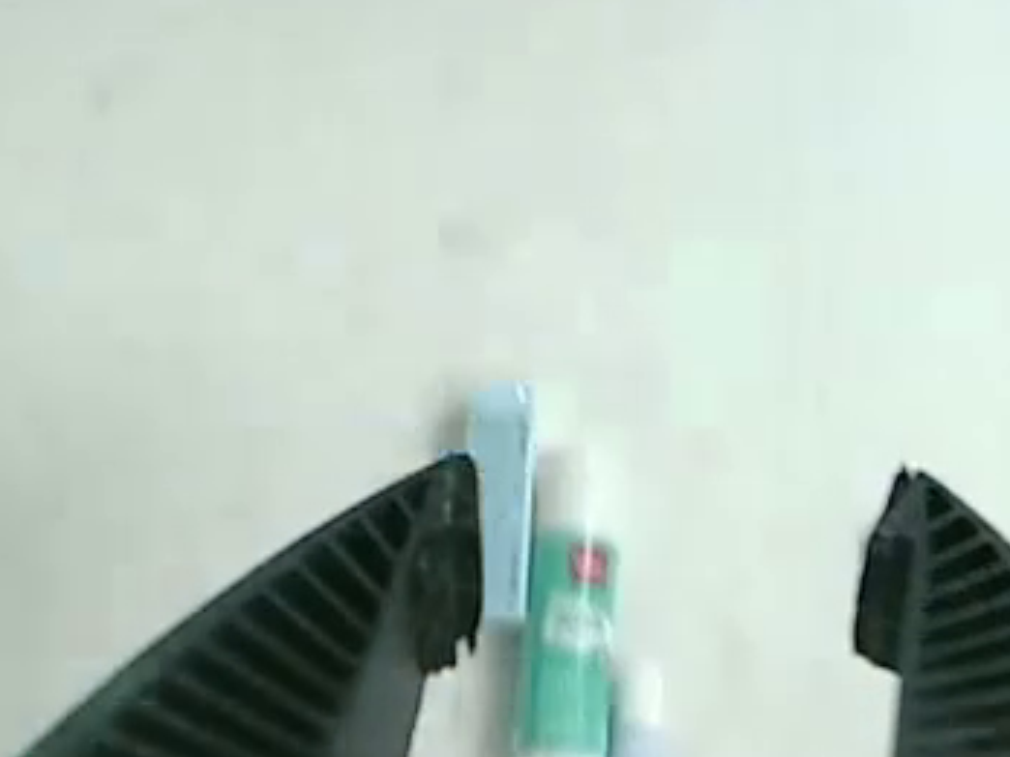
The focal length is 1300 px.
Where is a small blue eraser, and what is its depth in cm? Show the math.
Position in the image: (503, 439)
Edge pixels: (500, 384), (500, 622)
Span in the image = 622 - 384 = 238 px
Real span ≈ 5.7 cm
Distance = focal length · real span / span in the image = 1300 · 5.7 / 238 = 31.1 cm
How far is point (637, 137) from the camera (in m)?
0.37
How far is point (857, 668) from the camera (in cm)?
30.3
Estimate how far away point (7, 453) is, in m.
0.30
